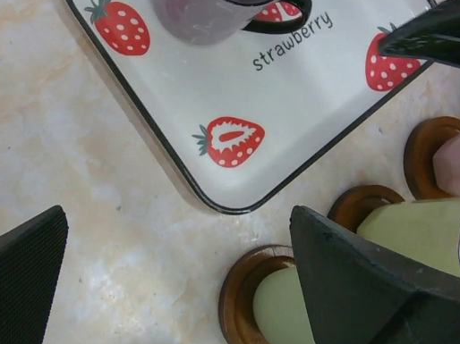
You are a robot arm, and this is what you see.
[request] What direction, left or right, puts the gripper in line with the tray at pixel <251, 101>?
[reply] right
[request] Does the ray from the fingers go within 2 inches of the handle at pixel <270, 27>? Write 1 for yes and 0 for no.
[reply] 0
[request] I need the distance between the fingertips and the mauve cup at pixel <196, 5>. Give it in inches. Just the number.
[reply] 7.6
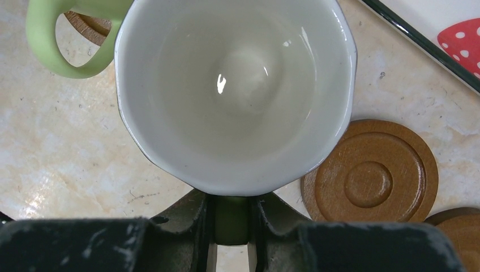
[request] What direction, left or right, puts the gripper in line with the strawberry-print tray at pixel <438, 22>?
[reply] right
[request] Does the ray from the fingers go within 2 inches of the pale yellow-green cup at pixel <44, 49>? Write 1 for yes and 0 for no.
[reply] 0
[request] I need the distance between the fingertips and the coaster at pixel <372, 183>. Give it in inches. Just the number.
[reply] 5.1
